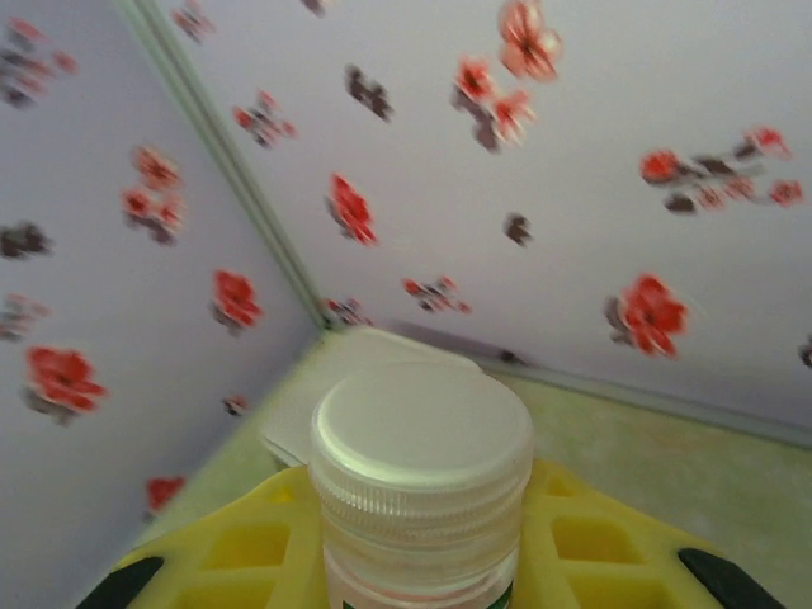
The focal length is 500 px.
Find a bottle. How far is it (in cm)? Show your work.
Location: (421, 456)
Endpoints: (314, 485), (525, 485)
Apparent size = 525 - 314 = 211 px
Actual size ≈ 3.2 cm
Depth = focal length * actual size / apparent size = 500 * 3.2 / 211 = 7.6 cm
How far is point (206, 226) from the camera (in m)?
0.79
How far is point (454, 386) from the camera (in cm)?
8.8
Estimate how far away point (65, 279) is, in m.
0.65
